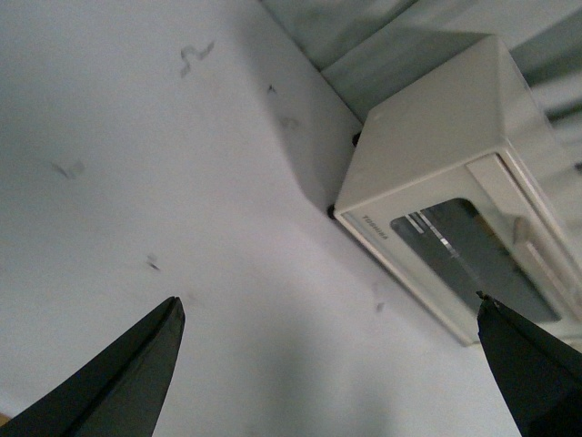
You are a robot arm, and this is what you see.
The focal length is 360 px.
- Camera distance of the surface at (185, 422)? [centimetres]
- approximately 25.4 centimetres
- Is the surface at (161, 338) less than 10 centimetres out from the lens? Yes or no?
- yes
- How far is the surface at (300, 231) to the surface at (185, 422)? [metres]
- approximately 0.208 metres
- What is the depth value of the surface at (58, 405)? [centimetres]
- approximately 6.3 centimetres
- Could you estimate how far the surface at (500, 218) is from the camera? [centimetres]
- approximately 31.9 centimetres
